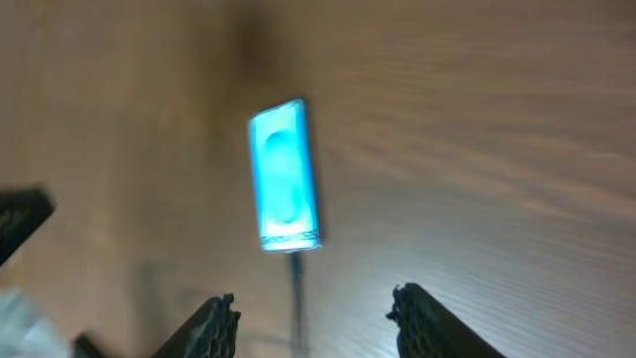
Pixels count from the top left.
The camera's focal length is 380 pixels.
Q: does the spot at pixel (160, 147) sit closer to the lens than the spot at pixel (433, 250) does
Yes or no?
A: No
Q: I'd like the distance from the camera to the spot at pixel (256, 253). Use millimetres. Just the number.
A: 404
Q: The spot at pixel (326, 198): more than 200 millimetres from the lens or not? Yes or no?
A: Yes
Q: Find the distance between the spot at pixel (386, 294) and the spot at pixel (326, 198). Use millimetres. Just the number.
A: 101
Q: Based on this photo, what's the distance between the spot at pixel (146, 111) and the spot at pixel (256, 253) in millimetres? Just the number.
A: 279
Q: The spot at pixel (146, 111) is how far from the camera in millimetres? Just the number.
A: 526
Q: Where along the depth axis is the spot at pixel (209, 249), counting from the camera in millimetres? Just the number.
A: 446
